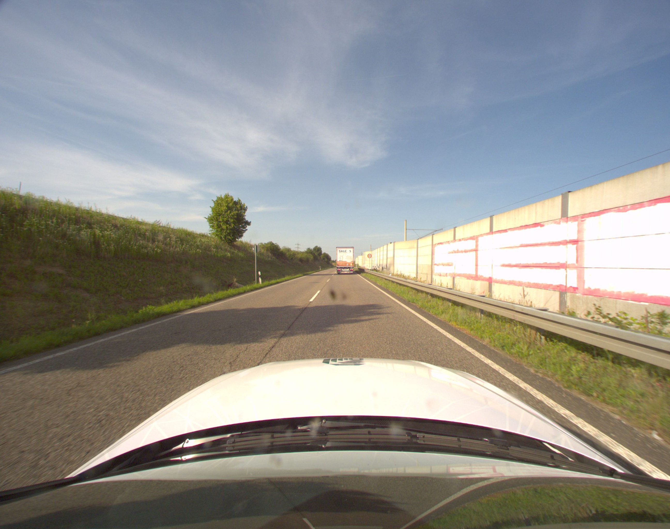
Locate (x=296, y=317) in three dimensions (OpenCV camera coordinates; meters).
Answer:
(-1.26, 1.55, 7.27)

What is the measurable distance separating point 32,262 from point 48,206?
240 inches

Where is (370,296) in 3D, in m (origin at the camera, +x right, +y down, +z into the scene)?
(1.41, 1.55, 11.64)

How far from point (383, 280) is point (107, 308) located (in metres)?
17.0

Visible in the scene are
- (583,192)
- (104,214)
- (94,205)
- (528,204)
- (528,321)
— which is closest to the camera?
(528,321)

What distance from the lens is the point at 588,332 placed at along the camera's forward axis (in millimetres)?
3425

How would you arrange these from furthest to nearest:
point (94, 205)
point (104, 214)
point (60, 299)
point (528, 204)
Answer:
point (104, 214) → point (94, 205) → point (528, 204) → point (60, 299)

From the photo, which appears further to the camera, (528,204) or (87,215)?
(87,215)

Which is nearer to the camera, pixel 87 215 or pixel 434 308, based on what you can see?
pixel 434 308

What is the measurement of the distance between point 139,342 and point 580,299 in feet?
46.0

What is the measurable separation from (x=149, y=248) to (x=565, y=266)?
20770mm

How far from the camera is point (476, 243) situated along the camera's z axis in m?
17.1

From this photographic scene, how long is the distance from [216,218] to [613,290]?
31.7 m

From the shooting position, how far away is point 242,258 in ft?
89.4

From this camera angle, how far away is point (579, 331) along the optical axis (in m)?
3.53

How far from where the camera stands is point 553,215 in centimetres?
1087

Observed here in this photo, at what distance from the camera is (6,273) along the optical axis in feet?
24.4

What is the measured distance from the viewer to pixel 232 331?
583cm

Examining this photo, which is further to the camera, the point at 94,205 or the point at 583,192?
the point at 94,205

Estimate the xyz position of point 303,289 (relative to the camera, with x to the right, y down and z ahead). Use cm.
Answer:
(-225, 161, 1552)

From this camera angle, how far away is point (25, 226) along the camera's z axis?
10045mm

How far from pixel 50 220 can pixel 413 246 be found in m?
29.7

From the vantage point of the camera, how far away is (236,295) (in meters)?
12.6
